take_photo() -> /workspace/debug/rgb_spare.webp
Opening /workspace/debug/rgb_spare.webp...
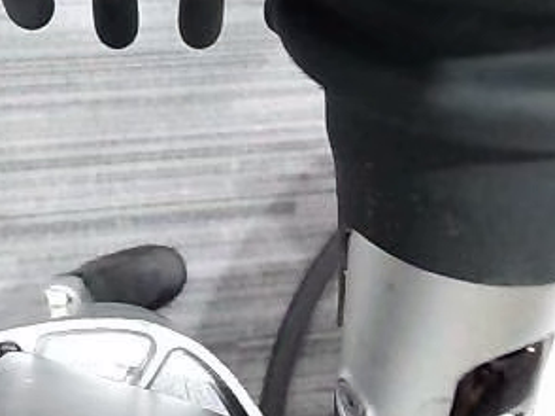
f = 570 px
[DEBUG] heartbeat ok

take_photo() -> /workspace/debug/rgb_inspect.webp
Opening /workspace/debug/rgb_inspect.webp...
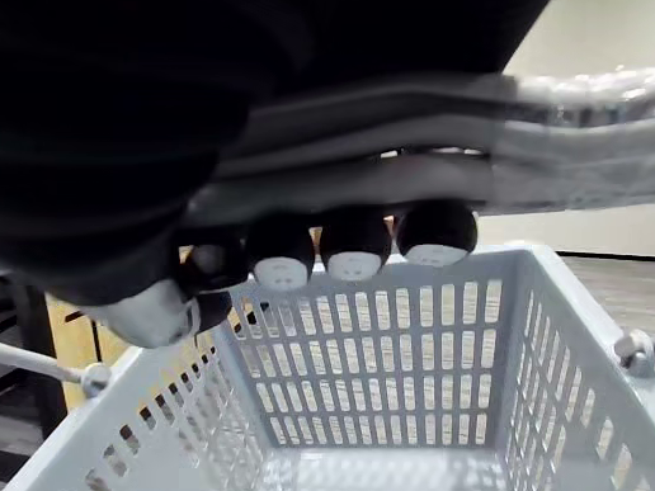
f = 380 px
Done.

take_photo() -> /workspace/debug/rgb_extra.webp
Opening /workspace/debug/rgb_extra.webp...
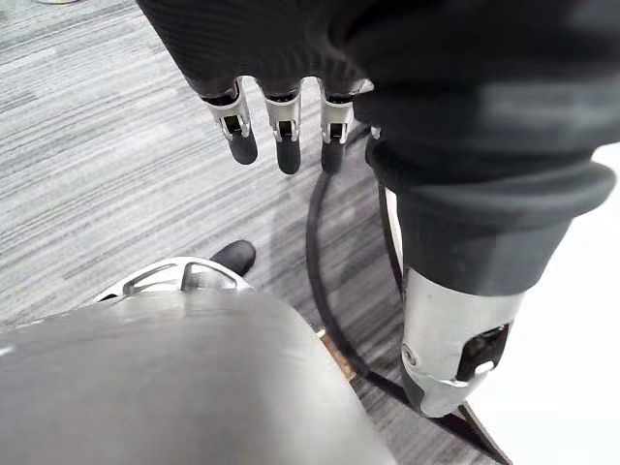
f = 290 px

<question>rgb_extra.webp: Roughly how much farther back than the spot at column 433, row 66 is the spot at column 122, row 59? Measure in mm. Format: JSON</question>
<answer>{"answer_mm": 551}</answer>
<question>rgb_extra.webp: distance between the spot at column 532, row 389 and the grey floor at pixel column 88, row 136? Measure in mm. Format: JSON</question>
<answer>{"answer_mm": 745}</answer>
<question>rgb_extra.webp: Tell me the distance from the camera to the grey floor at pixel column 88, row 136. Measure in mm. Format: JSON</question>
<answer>{"answer_mm": 556}</answer>
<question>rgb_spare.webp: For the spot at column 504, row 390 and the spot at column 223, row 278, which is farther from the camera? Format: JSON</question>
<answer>{"answer": "spot at column 223, row 278"}</answer>
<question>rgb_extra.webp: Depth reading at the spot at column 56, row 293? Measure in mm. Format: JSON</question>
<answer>{"answer_mm": 502}</answer>
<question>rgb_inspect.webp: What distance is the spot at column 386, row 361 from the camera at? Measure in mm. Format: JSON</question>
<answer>{"answer_mm": 340}</answer>
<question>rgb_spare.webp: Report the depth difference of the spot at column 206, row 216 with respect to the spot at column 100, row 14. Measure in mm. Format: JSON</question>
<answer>{"answer_mm": 402}</answer>
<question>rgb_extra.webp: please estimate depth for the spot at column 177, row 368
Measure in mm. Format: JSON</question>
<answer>{"answer_mm": 133}</answer>
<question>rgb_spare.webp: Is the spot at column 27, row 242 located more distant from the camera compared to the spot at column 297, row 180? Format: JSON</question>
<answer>{"answer": false}</answer>
